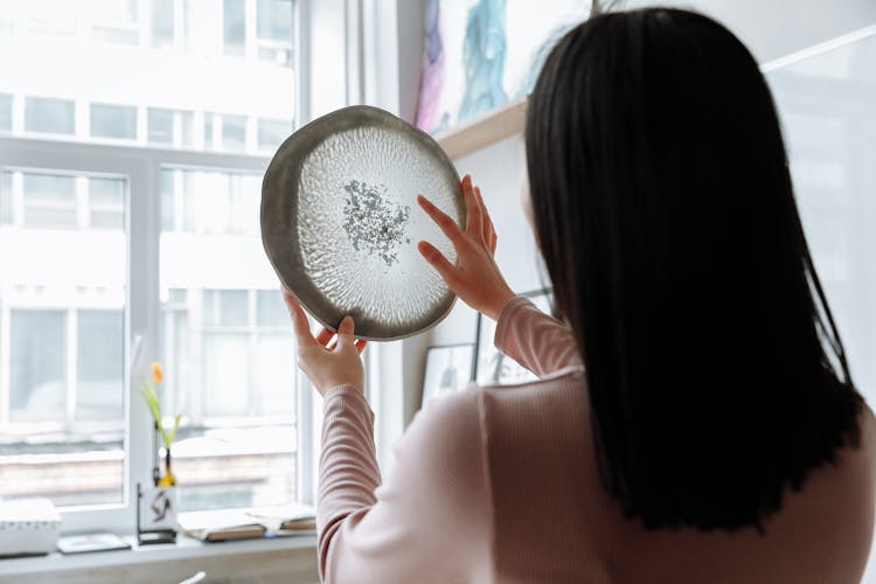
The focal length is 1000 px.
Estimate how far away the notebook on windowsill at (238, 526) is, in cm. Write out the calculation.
Opposite edges: (180, 529), (315, 519)
Real span ≈ 35.5 cm
Span in pixels = √((315 − 180)² + (529 − 519)²) = 135 px
Depth = focal length × real span / span in pixels = 1000 × 35.5 / 135 = 263.0 cm
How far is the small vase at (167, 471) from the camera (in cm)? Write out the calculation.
Opposite edges: (167, 448), (167, 487)
Real span ≈ 10.2 cm
Span in pixels = 487 − 448 = 39 px
Depth = focal length × real span / span in pixels = 1000 × 10.2 / 39 = 261.5 cm
